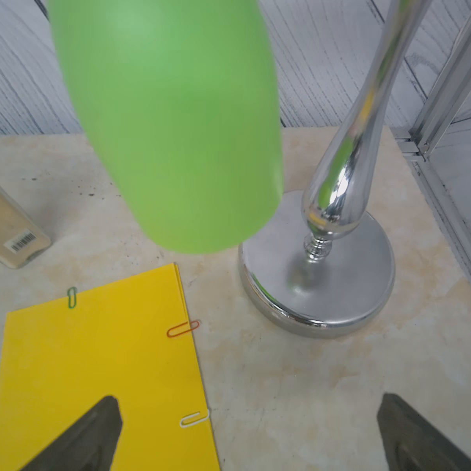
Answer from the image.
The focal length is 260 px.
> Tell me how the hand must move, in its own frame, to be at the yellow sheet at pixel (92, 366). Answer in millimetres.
The hand-frame displacement from the fingertips to the yellow sheet at pixel (92, 366) is 124 millimetres to the left, 77 millimetres down and 81 millimetres forward.
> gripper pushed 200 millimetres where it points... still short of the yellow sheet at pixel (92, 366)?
no
